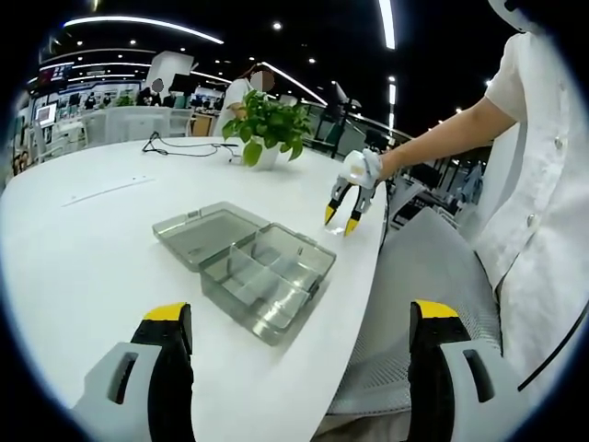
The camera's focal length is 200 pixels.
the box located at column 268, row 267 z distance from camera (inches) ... 11
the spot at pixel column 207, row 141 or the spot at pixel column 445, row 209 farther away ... spot at pixel column 445, row 209
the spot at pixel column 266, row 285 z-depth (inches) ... 10
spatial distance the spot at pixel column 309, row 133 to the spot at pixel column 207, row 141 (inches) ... 26
